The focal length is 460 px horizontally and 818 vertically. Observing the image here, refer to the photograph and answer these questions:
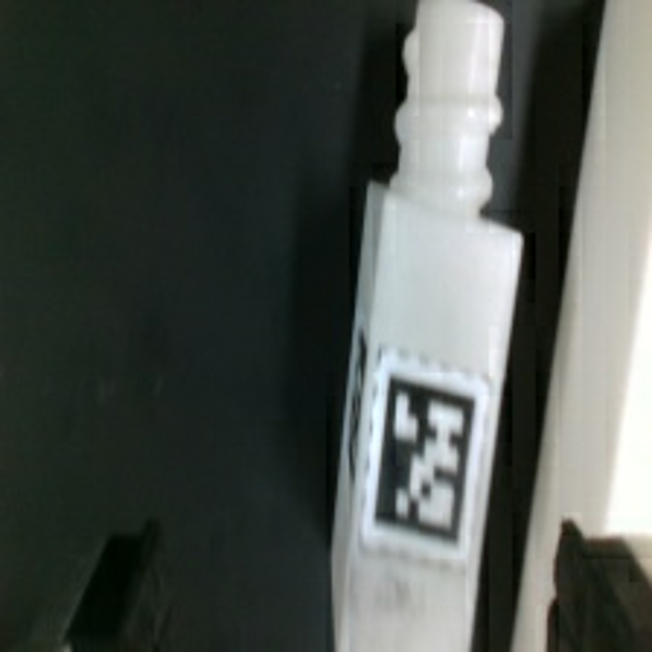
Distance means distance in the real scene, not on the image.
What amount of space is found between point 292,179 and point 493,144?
5.5 cm

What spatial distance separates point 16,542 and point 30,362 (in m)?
0.03

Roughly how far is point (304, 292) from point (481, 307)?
0.161 ft

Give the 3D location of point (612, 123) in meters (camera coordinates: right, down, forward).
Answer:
(0.072, -0.028, 0.117)

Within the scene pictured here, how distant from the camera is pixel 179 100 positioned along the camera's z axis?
121 mm

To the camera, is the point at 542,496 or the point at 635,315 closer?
the point at 635,315

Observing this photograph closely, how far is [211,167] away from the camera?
0.404 feet

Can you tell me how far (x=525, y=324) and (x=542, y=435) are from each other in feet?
0.06

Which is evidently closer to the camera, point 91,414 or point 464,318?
point 464,318

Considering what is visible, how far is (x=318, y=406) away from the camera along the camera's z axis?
0.13m

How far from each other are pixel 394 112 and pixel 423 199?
0.089ft

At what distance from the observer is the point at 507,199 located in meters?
0.13

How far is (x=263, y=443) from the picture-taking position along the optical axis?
5.17 inches

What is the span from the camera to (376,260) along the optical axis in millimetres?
101

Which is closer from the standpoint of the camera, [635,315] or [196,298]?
[635,315]

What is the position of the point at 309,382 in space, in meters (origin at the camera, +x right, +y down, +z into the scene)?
(-0.006, 0.010, 0.130)

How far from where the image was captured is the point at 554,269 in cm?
13.0

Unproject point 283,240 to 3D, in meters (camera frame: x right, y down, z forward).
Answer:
(-0.013, -0.012, 0.126)

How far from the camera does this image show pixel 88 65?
119 mm

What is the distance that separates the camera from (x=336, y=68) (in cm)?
12.2

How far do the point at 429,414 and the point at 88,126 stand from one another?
9.6 cm
